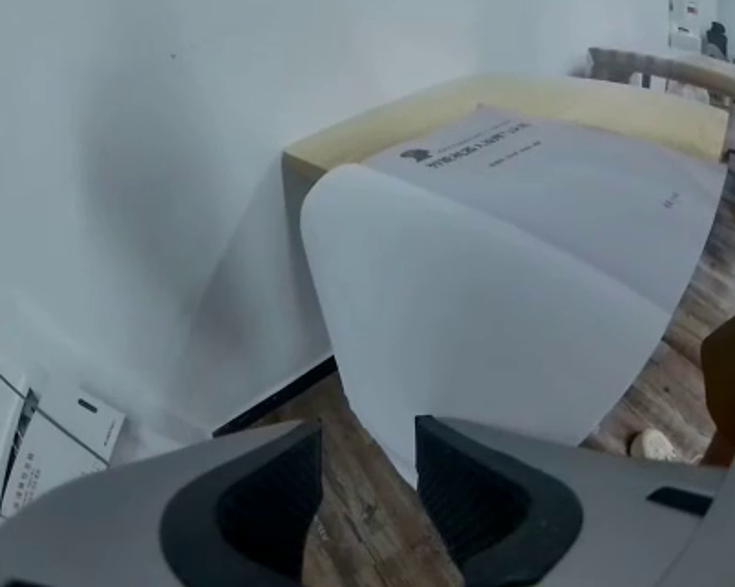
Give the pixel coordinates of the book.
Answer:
(514, 273)

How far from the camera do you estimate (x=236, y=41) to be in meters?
0.364

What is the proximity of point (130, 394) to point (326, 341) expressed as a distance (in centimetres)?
63.3

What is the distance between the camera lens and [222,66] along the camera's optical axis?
1.248 feet

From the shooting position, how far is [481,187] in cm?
16.9

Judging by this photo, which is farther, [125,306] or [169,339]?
[169,339]

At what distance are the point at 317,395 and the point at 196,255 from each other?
62.7cm

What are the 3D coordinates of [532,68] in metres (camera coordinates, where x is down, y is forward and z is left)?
(-0.737, 0.669, -0.548)

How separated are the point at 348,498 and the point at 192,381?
0.564m

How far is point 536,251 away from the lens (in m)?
0.112

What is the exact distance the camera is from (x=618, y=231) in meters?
0.111

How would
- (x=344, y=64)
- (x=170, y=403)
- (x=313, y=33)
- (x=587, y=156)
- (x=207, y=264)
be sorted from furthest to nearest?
(x=170, y=403), (x=207, y=264), (x=344, y=64), (x=313, y=33), (x=587, y=156)

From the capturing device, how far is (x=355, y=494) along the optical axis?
0.685 meters

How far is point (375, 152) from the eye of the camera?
13.05 inches

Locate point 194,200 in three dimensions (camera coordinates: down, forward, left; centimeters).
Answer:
(-18.9, 49.5, 35.5)

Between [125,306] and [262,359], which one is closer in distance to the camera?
[125,306]

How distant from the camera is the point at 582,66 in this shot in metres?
0.740

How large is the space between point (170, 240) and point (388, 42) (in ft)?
2.123
